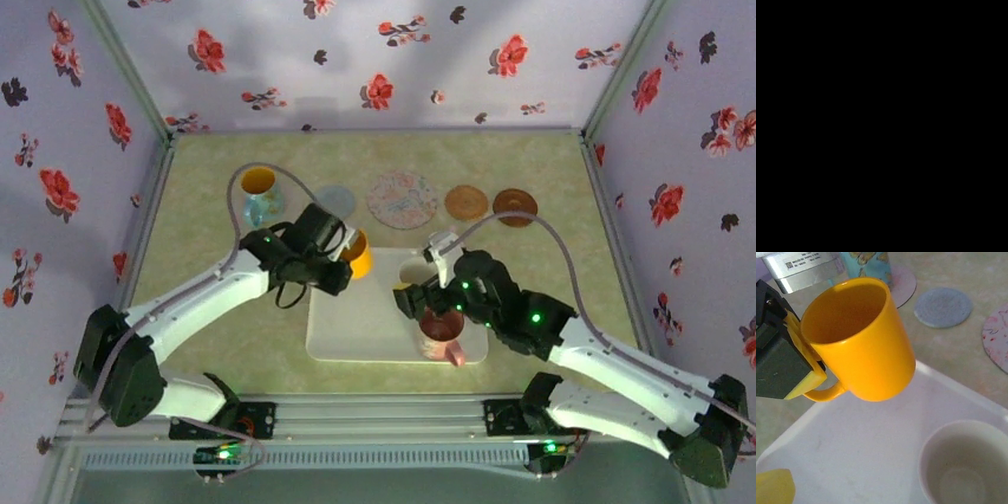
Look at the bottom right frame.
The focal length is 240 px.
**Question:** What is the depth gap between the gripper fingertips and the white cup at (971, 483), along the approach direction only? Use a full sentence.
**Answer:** In the pointing direction, the distance still to close between the jaws and the white cup at (971, 483) is 12.6 cm.

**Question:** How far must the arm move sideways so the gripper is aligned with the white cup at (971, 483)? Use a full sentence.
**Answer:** The lateral shift required before the jaws line up with the white cup at (971, 483) is 7.2 cm right.

